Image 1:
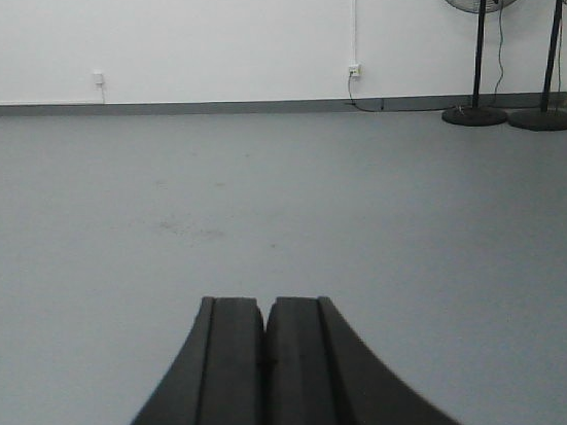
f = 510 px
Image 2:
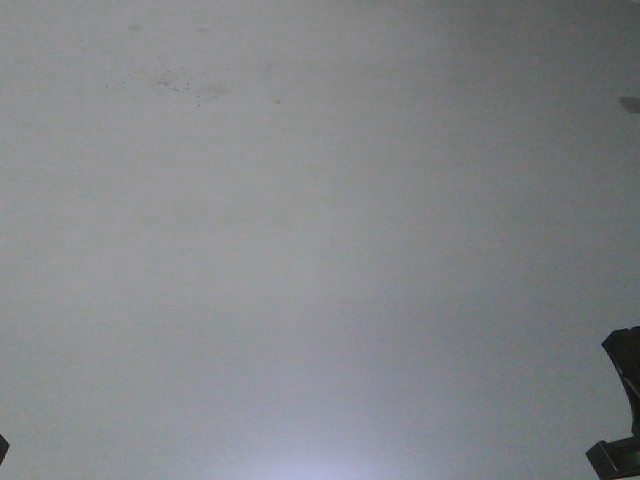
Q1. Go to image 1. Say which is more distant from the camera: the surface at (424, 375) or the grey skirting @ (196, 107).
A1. My answer is the grey skirting @ (196, 107).

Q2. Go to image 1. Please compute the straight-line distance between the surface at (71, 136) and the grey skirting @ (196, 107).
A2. My estimate is 0.94 m.

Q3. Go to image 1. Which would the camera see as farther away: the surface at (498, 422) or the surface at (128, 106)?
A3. the surface at (128, 106)

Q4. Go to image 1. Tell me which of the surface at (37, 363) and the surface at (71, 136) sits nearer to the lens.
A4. Pretty sure it's the surface at (37, 363).

